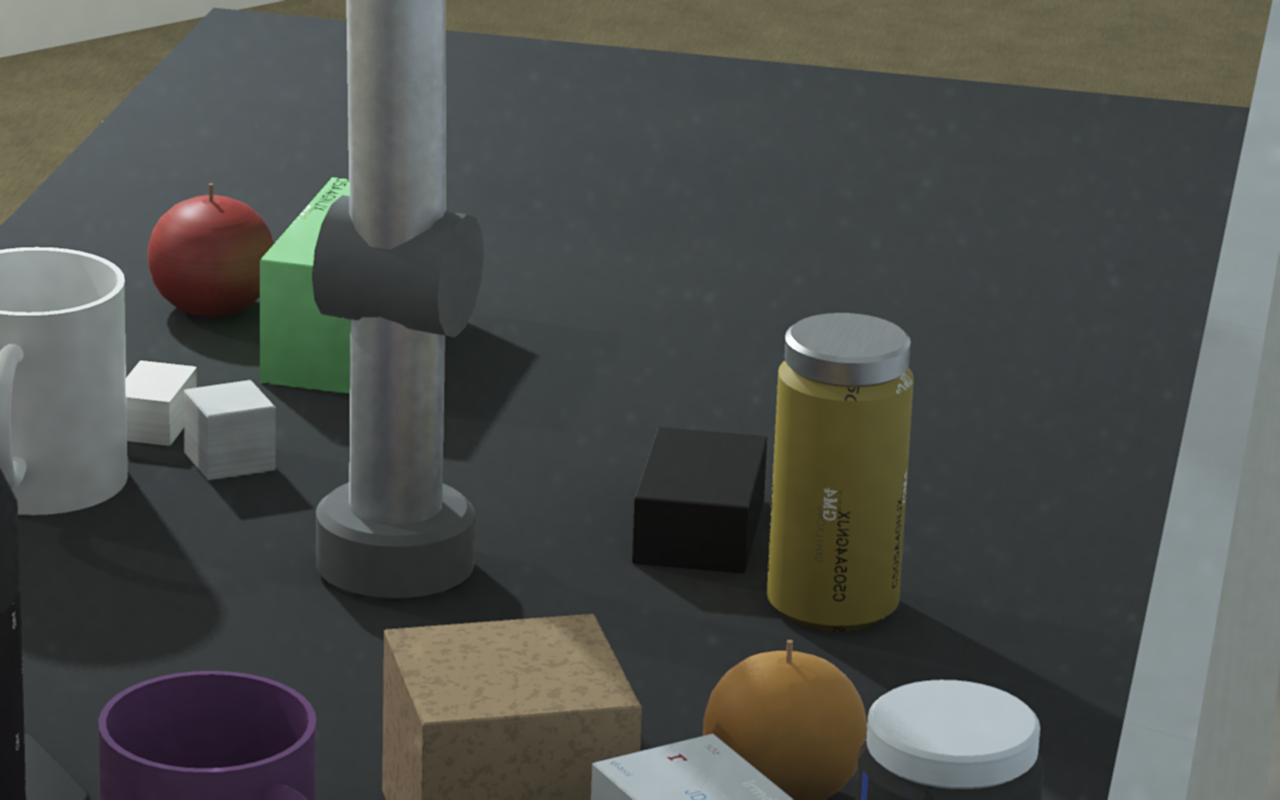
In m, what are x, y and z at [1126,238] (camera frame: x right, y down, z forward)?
(0.289, -0.096, 2.477)

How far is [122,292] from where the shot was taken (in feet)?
6.790

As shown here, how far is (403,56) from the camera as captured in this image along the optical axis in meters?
1.896

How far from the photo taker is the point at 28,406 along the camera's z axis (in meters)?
2.049

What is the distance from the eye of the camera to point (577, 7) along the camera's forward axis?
16.909ft

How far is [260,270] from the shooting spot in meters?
2.208

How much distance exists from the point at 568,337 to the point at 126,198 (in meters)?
0.329

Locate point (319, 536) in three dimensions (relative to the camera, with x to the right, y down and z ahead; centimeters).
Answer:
(-15.4, 6.6, 200.6)

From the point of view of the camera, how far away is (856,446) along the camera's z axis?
193.9 cm

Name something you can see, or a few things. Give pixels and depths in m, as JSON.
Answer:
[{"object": "jar", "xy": [950, 745], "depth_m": 1.651}]

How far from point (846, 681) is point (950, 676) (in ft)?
0.474

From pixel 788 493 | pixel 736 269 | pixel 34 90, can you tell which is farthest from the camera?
pixel 34 90

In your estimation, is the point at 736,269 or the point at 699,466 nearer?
the point at 699,466

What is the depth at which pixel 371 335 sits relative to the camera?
1.959 m

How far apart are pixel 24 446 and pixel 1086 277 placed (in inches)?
26.50

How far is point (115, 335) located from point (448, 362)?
255mm

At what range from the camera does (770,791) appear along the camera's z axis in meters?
1.685
